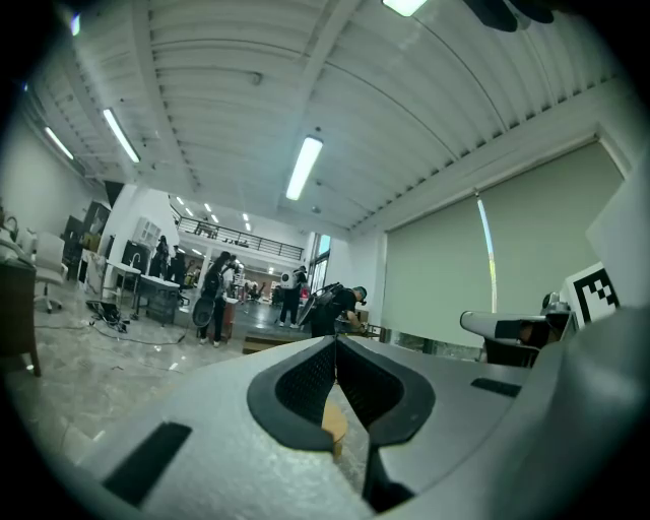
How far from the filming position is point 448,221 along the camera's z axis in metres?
1.803

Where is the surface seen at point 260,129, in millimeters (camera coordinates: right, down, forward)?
(-844, -1581, 1429)

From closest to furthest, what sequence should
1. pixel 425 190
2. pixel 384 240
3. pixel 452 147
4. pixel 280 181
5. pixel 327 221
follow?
1. pixel 452 147
2. pixel 425 190
3. pixel 280 181
4. pixel 384 240
5. pixel 327 221

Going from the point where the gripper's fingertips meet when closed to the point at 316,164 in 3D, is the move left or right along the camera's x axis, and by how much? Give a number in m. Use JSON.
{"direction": "left", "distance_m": 0.207}

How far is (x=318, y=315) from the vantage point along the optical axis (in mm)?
1895

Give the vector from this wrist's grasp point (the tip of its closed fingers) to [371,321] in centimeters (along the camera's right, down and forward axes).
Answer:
(68.4, 98.9, 236.7)

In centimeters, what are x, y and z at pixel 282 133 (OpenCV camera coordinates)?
(-57.0, -151.8, 148.9)

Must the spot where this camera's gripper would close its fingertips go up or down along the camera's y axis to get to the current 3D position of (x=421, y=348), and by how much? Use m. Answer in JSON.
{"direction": "down", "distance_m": 1.183}

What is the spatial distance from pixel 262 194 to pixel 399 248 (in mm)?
2795

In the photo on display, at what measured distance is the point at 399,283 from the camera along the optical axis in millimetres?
2386

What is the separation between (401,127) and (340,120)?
0.649 m

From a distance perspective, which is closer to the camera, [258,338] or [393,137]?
[393,137]

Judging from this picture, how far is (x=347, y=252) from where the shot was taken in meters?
3.783

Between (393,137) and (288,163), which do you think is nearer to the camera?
(393,137)

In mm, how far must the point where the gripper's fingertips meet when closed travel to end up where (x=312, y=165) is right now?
1880

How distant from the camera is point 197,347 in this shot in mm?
1639

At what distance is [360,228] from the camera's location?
11.066ft

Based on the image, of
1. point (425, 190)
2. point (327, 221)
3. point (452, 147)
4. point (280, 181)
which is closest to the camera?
point (452, 147)

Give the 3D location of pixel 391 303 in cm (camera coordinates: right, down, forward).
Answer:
(102.3, 72.0, 243.9)

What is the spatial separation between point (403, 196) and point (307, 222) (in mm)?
2089

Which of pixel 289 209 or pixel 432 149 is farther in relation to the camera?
pixel 289 209

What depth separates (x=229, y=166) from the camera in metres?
2.026

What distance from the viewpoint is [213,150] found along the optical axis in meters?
1.688

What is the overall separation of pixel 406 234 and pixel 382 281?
3.090ft

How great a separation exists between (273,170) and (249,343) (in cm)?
285.5

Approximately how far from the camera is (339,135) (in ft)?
4.856

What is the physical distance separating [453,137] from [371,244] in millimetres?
2180
